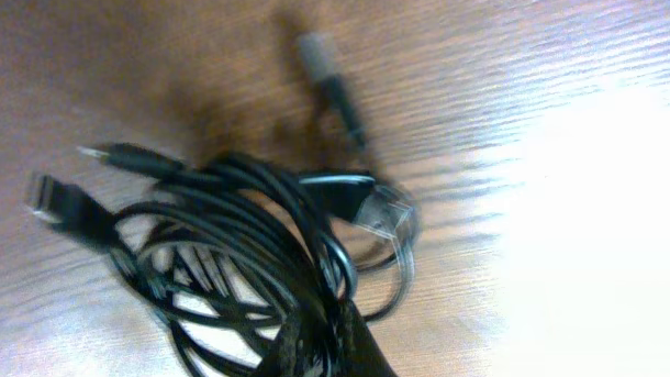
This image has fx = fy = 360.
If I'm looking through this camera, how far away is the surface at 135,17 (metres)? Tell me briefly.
Around 0.100 meters.
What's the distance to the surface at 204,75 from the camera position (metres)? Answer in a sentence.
The surface at 204,75 sits about 0.107 meters away.
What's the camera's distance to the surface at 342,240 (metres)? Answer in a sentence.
I'd say 0.129 meters.
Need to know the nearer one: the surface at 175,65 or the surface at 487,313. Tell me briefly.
The surface at 175,65, by the look of it.
